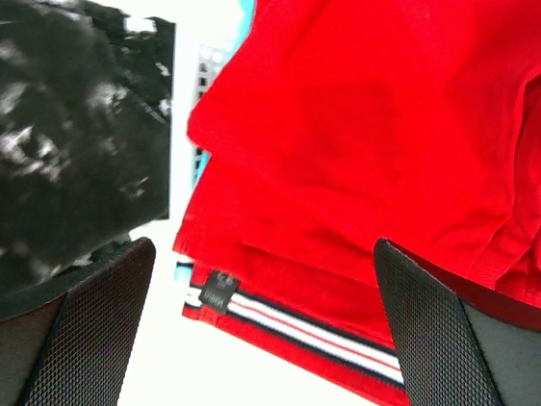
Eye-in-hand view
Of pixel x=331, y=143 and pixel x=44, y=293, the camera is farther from pixel x=331, y=143.
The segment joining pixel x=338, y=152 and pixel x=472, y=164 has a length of 8 centimetres.
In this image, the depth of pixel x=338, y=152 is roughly 25 centimetres.
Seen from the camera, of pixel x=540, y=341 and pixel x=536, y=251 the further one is pixel x=536, y=251.
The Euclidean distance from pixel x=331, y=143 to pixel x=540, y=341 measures 20 centimetres.
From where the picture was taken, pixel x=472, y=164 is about 24 centimetres away.
